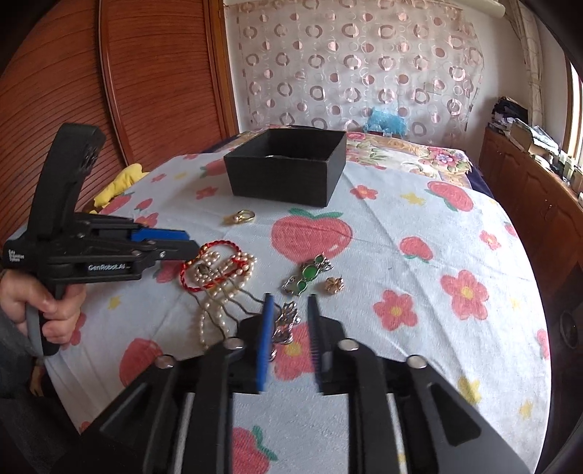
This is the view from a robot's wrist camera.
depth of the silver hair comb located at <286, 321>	154 mm.
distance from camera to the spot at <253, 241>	218 mm.
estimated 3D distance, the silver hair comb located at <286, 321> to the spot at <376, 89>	2105 mm.
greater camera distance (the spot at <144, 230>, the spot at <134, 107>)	The spot at <134, 107>.
